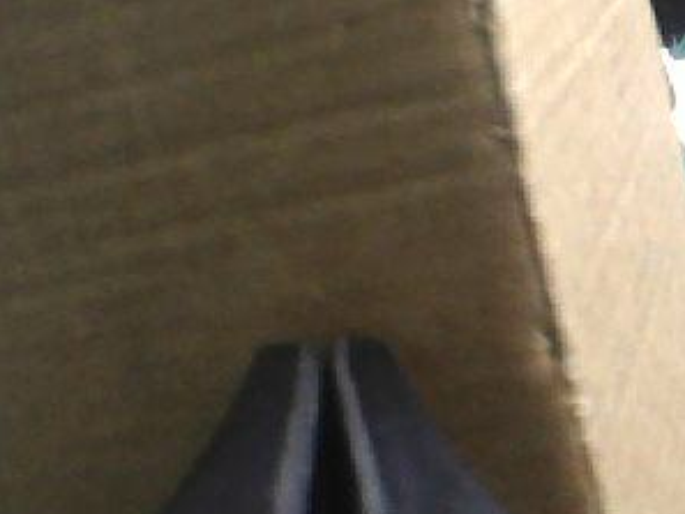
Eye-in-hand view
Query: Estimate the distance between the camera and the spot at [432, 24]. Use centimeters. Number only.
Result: 11.1
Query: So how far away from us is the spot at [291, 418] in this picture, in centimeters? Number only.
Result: 10.0
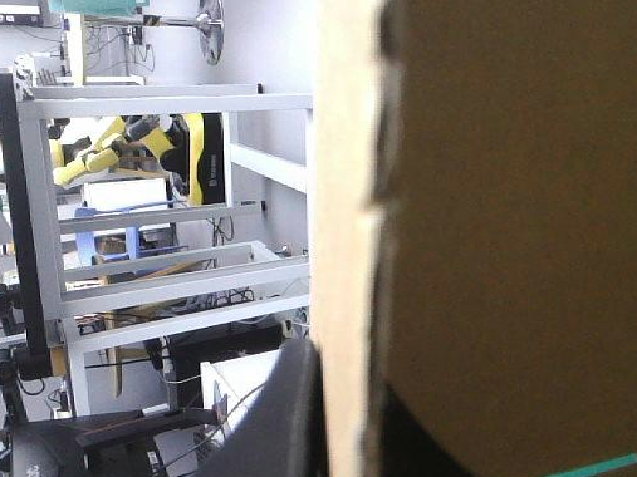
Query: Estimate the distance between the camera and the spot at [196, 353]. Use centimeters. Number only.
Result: 219.7
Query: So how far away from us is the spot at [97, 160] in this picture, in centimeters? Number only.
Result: 311.4
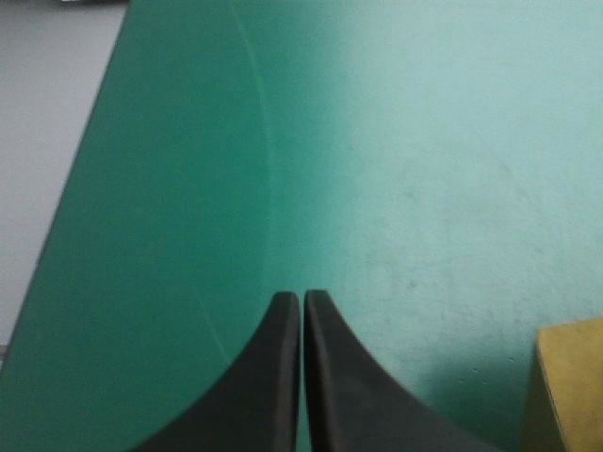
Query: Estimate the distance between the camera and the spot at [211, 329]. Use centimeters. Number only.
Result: 36.8
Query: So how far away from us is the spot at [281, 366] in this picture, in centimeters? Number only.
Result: 8.1
